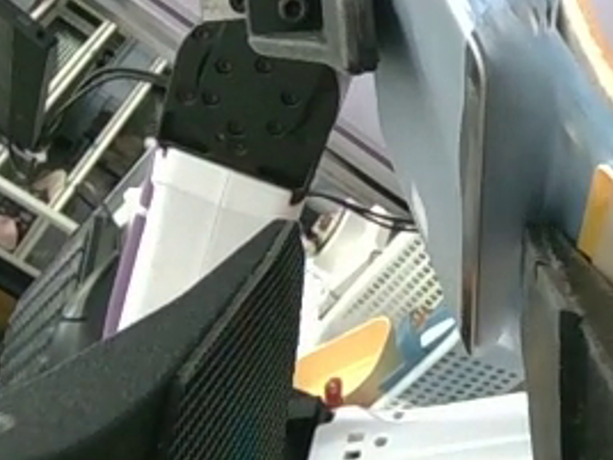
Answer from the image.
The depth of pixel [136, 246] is 41 centimetres.
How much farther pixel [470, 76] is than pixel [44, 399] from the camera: 3 centimetres.
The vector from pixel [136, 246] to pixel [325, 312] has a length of 82 centimetres.
